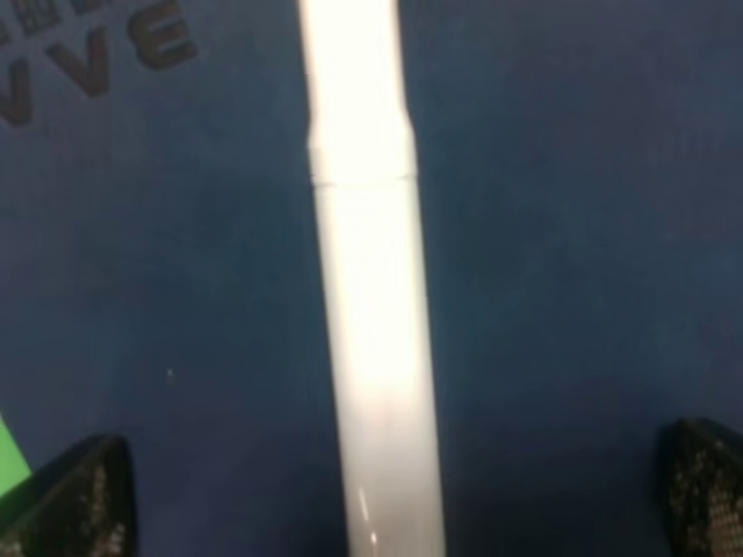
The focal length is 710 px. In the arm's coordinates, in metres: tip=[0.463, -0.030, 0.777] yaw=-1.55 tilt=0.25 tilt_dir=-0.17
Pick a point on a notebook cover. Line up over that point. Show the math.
Notebook cover: pixel (569, 232)
Spot straight below the gripper: (388, 455)
Offset right in the image ~ 0.032 m
Offset up in the image ~ 0.037 m
Image right, in the arm's axes = (cos(yaw), sin(yaw)) = (cos(-1.55), sin(-1.55)) = (0.021, -1.000)
Image up, in the arm's axes = (-sin(yaw), cos(yaw)) = (1.000, 0.021)
Move = offset right * image right + offset up * image up = 0.032 * (0.021, -1.000) + 0.037 * (1.000, 0.021) = (0.038, -0.031) m
Target = tip + move = (0.463, -0.030) + (0.038, -0.031) = (0.501, -0.061) m
Length of the move = sqrt(0.038**2 + (-0.031)**2) = 0.049 m
Lined up before the move (within 0.02 m)? 0.049 >= 0.02, so no
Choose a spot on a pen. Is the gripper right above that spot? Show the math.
Pen: pixel (366, 290)
Spot straight below the gripper: (388, 455)
Offset right in the image ~ -0.004 m
Offset up in the image ~ 0.029 m
Image right, in the arm's axes = (cos(yaw), sin(yaw)) = (cos(-1.55), sin(-1.55)) = (0.021, -1.000)
Image up, in the arm's axes = (-sin(yaw), cos(yaw)) = (1.000, 0.021)
Move = offset right * image right + offset up * image up = -0.004 * (0.021, -1.000) + 0.029 * (1.000, 0.021) = (0.029, 0.005) m
Target = tip + move = (0.463, -0.030) + (0.029, 0.005) = (0.492, -0.025) m
Length of the move = sqrt(0.029**2 + 0.005**2) = 0.029 m
Lined up (within 0.02 m)? 0.029 >= 0.02, so no
